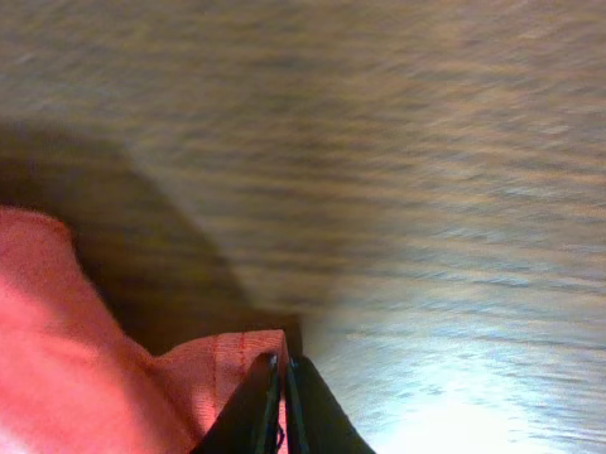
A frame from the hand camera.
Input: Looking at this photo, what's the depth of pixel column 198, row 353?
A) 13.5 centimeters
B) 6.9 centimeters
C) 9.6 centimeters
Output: C
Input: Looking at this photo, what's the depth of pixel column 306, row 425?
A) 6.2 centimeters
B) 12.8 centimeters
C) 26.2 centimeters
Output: A
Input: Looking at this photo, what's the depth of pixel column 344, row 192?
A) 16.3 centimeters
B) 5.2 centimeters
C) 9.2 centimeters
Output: C
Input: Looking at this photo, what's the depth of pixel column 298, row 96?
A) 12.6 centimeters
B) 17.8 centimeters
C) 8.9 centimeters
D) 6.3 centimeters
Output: C
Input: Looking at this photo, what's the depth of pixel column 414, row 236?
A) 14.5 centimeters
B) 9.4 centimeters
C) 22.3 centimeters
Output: B
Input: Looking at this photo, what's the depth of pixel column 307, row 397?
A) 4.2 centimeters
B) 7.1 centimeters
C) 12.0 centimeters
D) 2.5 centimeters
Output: B
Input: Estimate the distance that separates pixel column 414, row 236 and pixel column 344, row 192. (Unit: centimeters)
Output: 1.9 centimeters
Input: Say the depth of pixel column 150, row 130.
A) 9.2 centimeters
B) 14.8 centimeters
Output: A
